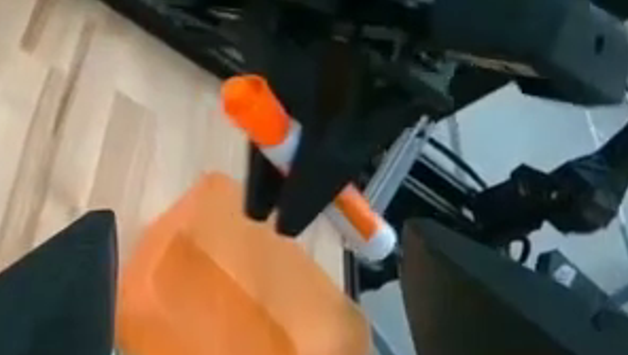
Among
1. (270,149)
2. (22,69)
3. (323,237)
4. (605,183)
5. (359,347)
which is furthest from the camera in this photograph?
(605,183)

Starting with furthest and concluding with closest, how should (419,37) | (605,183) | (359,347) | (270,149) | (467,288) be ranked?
(605,183)
(359,347)
(270,149)
(419,37)
(467,288)

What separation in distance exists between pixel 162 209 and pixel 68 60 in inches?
5.44

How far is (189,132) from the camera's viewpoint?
0.59 metres

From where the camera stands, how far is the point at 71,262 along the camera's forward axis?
8.3 centimetres

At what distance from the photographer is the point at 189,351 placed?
45.9cm

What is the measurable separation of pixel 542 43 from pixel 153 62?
446 mm

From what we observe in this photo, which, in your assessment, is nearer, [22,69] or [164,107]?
[22,69]

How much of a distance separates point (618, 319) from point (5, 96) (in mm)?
456

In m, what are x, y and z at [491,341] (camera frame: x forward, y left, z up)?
(0.085, -0.020, -0.019)

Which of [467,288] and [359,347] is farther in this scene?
[359,347]

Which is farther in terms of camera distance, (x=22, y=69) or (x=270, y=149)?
(x=22, y=69)

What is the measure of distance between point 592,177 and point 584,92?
63.2 centimetres

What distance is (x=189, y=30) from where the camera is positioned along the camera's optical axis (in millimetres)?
601

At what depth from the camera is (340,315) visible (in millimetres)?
573

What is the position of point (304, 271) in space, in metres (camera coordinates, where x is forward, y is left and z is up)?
(0.559, 0.010, -0.073)

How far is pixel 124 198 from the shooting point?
504mm

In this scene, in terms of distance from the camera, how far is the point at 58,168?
0.47 meters

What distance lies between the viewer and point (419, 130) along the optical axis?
704 millimetres

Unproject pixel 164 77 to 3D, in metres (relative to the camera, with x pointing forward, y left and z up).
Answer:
(0.591, 0.133, 0.088)

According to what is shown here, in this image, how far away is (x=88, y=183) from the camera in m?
0.48

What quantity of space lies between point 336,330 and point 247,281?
3.21 inches

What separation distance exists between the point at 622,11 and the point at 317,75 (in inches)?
16.27
